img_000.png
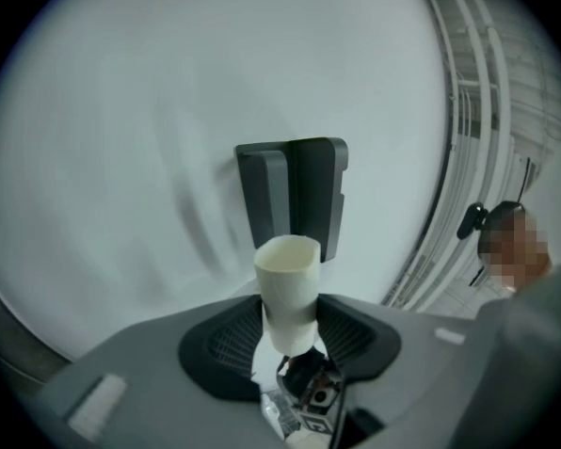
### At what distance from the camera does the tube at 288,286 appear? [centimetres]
7.5 cm

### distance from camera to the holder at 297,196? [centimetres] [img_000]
20.4 cm

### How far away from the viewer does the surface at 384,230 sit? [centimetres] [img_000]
39.2 cm

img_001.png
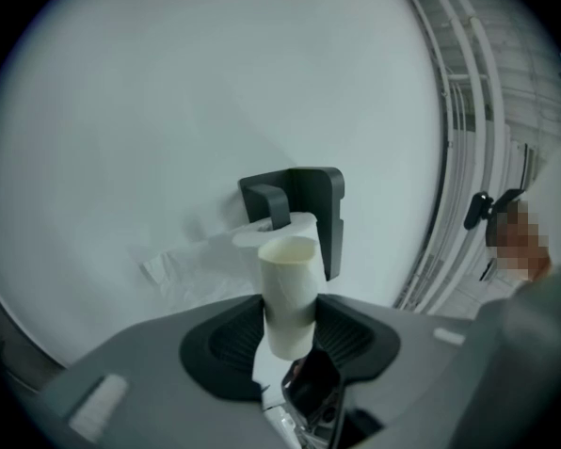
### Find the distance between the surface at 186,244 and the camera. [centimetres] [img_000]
17.1 cm

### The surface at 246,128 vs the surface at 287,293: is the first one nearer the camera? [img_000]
No

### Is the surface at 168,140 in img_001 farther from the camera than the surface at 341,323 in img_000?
Yes

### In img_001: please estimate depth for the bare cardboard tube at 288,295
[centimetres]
8.0 cm

